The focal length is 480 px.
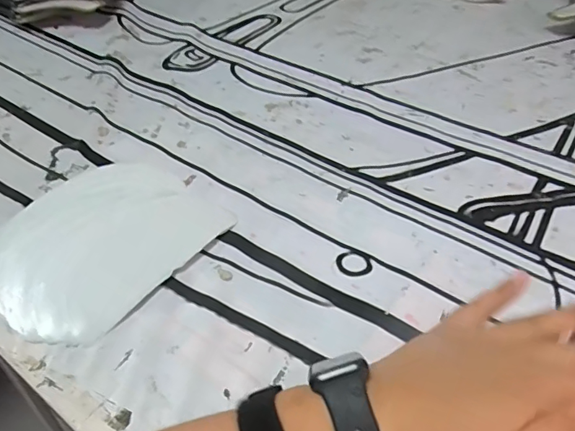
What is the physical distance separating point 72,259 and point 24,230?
62mm

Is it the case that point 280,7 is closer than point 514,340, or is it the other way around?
point 514,340

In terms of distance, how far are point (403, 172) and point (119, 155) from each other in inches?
11.86

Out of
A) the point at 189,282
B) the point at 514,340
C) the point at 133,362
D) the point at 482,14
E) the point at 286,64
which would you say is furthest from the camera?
the point at 482,14

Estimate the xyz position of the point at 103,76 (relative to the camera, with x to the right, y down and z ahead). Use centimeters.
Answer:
(-24.2, -18.3, 61.9)

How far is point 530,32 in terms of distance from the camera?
753mm

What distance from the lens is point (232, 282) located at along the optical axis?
1.289 feet

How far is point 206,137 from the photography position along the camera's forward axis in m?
0.534

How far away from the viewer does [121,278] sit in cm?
37.6

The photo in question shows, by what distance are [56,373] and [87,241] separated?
0.353ft

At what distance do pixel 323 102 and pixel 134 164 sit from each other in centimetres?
25.0

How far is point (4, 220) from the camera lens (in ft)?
1.381

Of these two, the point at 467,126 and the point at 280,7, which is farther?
the point at 280,7

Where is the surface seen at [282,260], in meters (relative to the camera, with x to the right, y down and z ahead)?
(-0.005, 0.039, 0.418)

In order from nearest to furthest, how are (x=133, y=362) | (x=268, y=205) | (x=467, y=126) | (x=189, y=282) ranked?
1. (x=133, y=362)
2. (x=189, y=282)
3. (x=268, y=205)
4. (x=467, y=126)

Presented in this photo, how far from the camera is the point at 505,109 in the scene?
602mm

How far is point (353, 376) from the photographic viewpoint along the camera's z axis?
0.788ft

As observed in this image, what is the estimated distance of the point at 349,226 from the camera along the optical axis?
1.479 feet

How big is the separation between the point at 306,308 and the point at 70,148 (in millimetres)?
319

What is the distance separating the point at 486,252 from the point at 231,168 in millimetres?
257

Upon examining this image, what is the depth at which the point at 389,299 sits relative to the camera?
0.383m

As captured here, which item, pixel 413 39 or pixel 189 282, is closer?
pixel 189 282

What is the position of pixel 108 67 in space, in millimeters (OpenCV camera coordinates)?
(-245, -202, 640)
